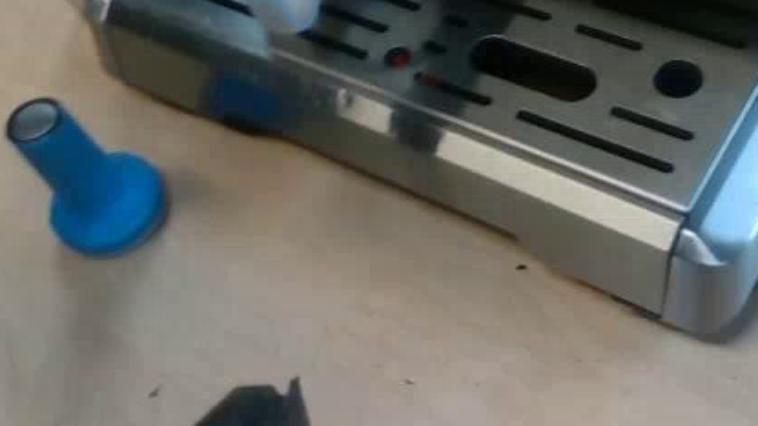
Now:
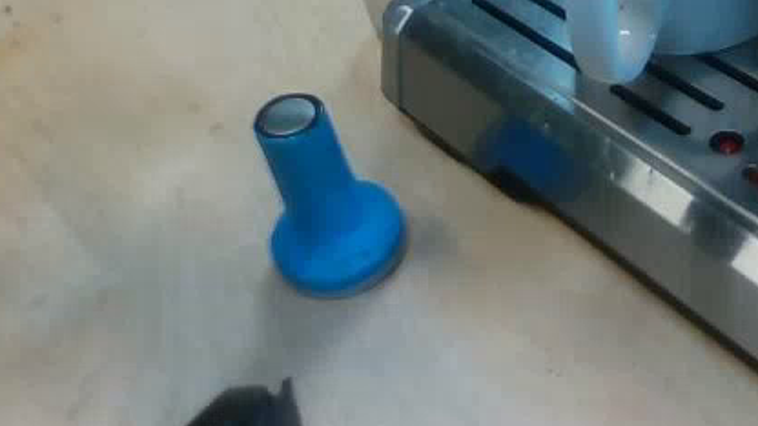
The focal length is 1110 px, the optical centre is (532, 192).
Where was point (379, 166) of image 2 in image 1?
[124, 136]
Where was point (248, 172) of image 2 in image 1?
[8, 170]
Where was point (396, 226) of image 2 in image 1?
[156, 184]
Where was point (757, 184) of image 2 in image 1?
[428, 85]
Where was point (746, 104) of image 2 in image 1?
[405, 22]
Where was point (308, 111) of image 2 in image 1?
[50, 112]
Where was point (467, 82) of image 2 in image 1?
[179, 53]
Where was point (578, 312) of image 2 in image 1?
[324, 211]
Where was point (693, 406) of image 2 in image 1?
[427, 256]
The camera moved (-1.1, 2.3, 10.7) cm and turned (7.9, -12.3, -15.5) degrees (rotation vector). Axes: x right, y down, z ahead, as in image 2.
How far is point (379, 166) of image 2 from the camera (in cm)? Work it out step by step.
In image 1: (124, 136)
Lens distortion: small
Corrected for the turn = (124, 136) rotated by (-7.9, 12.3, 15.5) degrees = (384, 217)
Shift in y = 217 − 166 = 51 px
Pixels from centre = 217 − 192 = 25 px
Depth = (focal length × move down − pixels from centre × move ahead) ÷ shift = (1110 × 2.3 − 25 × 10.7) ÷ 51 = (2553 − 267.5) ÷ 51 = 2285.5 ÷ 51 = 44.8 cm
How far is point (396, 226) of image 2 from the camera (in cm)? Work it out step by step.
In image 1: (156, 184)
Lens distortion: small
Corrected for the turn = (156, 184) rotated by (-7.9, 12.3, 15.5) degrees = (399, 268)
Shift in y = 268 − 226 = 42 px
Pixels from centre = 268 − 192 = 76 px
Depth = (focal length × move down − pixels from centre × move ahead) ÷ shift = (1110 × 2.3 − 76 × 10.7) ÷ 42 = (2553 − 813.2) ÷ 42 = 1739.8 ÷ 42 = 41.4 cm
